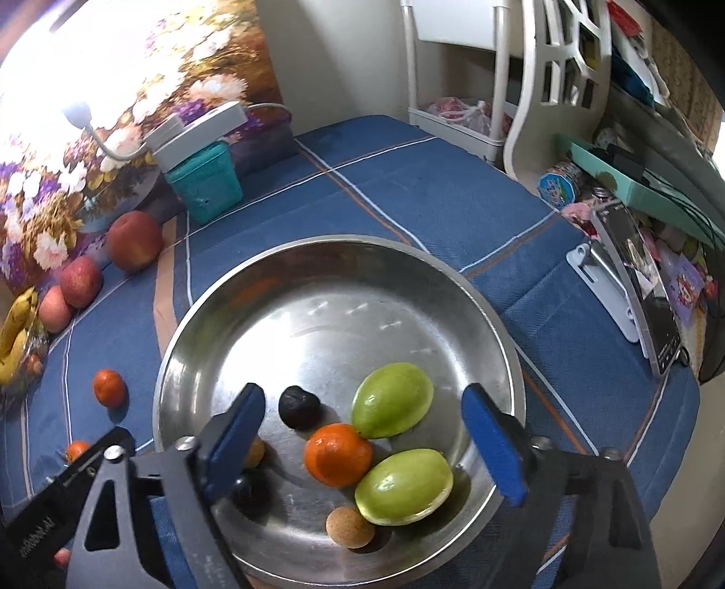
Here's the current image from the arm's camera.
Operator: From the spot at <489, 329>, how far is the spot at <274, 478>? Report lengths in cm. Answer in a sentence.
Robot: Measured in 3D, the distance from the spot at <489, 329> to the spot at <274, 478> is 16.3 cm.
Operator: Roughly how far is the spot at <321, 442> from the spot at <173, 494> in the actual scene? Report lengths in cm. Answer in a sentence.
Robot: The spot at <321, 442> and the spot at <173, 494> sit about 9.4 cm from each other.
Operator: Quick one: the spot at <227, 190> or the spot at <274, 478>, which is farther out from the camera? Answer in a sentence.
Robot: Ranking the spot at <274, 478> and the spot at <227, 190> by depth, the farther comes out as the spot at <227, 190>.
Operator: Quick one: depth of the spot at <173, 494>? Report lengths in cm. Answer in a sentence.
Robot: Measured from the camera, the spot at <173, 494> is 4.3 cm away.
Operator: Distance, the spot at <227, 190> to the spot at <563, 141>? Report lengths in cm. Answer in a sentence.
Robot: The spot at <563, 141> lies at a distance from the spot at <227, 190> of about 49.8 cm.
